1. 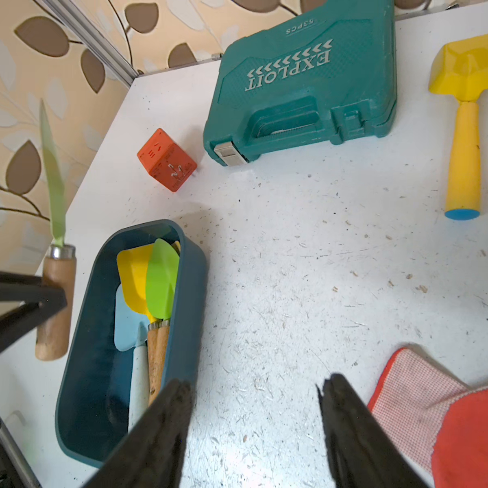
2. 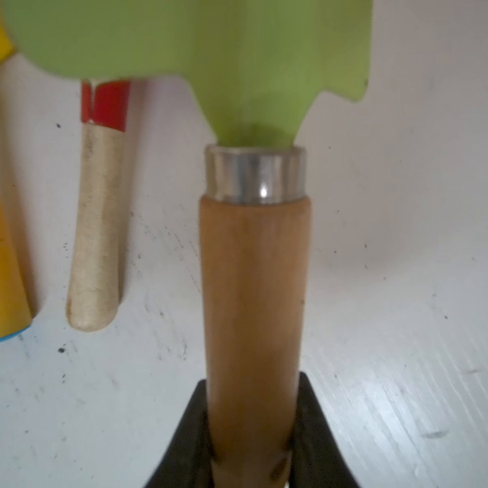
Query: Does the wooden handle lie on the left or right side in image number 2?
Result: left
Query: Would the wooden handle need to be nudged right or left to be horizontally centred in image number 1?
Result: left
